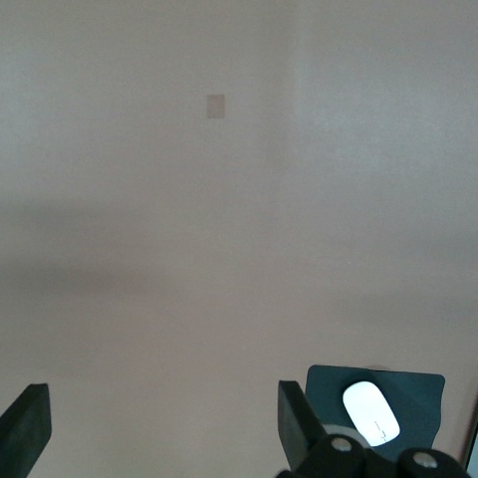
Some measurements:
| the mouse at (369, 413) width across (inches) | 2.3 |
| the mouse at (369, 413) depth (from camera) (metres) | 0.561 |
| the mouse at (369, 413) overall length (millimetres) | 97 |
